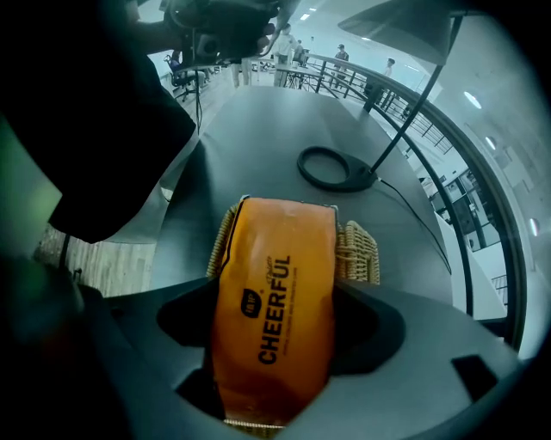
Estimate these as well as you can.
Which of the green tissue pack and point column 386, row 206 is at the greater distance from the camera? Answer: I can't find the green tissue pack in this picture.
Which is closer to where the photo was taken from, point column 206, row 139 or point column 352, row 131? Answer: point column 206, row 139
distance from the orange packet at column 274, row 258 to point column 182, row 216 in centimeters? Answer: 22.9 cm
Find the depth of point column 356, row 129. (Unit: centimeters) Answer: 45.7 cm
